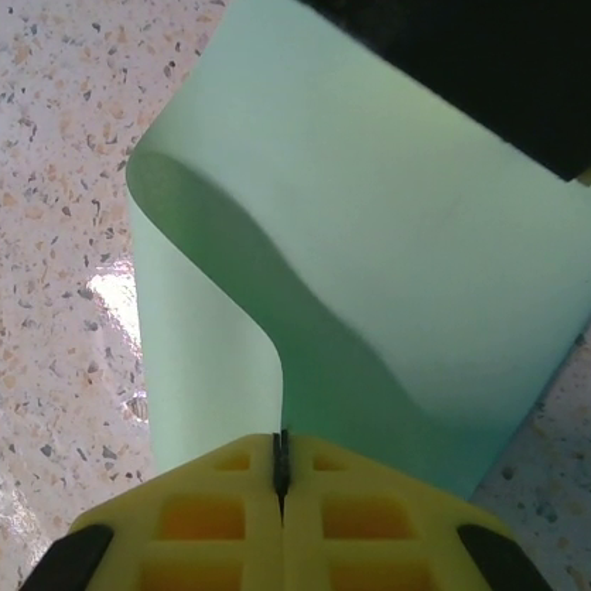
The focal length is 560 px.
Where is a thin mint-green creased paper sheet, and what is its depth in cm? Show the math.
Location: (359, 269)
Opposite edges: (133, 204), (589, 318)
Apparent size = √((589 − 133)² + (318 − 204)²) = 470 px
Actual size ≈ 9.4 cm
Depth = focal length × actual size / apparent size = 560 × 9.4 / 470 = 11.2 cm
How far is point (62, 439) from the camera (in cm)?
13.2
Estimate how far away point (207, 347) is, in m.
0.117
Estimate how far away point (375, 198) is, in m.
0.109
